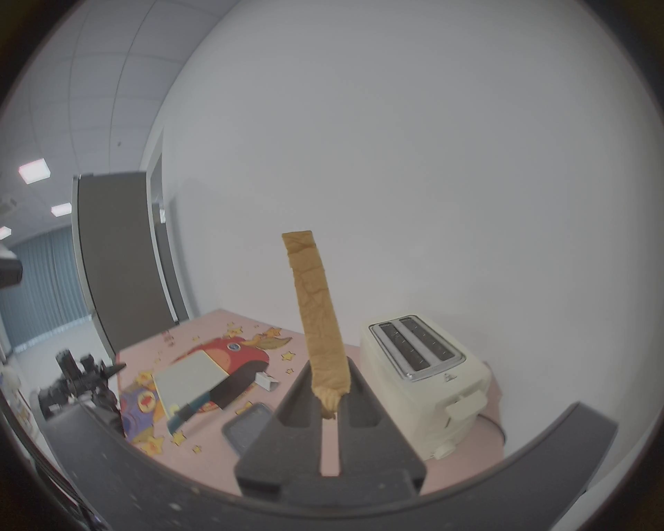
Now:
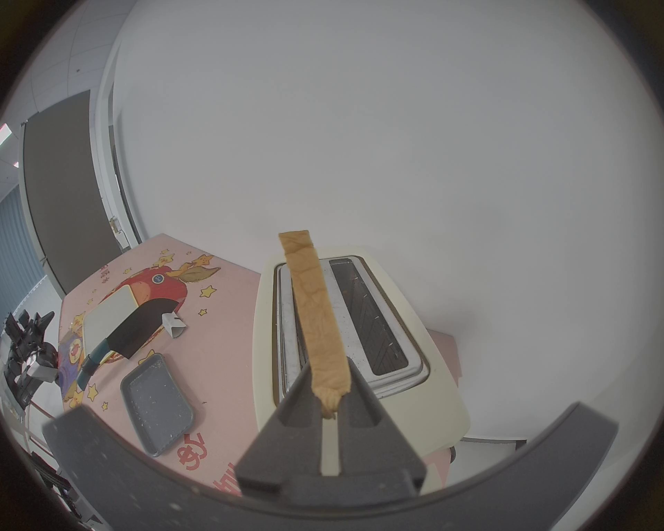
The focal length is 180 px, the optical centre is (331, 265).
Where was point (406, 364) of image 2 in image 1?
[453, 356]
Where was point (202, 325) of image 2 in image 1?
[293, 380]
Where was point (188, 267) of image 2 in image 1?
[260, 337]
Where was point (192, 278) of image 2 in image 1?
[269, 346]
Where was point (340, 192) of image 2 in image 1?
[393, 278]
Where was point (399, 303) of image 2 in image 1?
[443, 334]
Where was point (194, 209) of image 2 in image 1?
[266, 291]
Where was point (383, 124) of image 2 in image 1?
[415, 237]
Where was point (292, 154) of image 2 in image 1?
[359, 256]
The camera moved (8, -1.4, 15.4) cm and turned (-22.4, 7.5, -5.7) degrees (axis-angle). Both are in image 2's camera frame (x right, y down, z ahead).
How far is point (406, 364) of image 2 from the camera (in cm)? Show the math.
Same point in image 1: (453, 356)
Lens distortion: too large to triangulate
Depth ≈ 10.2 cm
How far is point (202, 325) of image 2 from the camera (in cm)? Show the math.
Same point in image 1: (293, 380)
Lens distortion: too large to triangulate
Depth ≈ 29.4 cm
